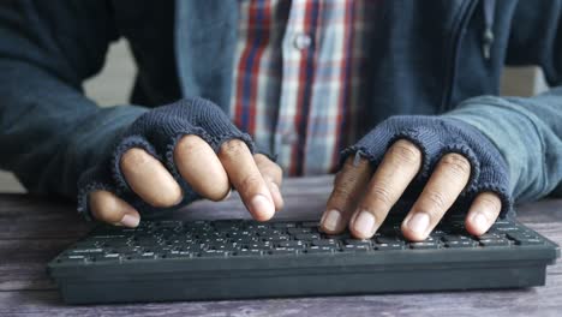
Please estimate the real-world length of the black keyboard at (290, 259), taking its longest visible dimension. [cm] Answer: 27.0 cm
Please compare the black keyboard at (290, 259) and the fingerless glove at (160, 147) and say which is nearer to the camera. Answer: the black keyboard
Distance, the black keyboard at (290, 259) to the fingerless glove at (160, 147) in cm? Answer: 12.4 cm
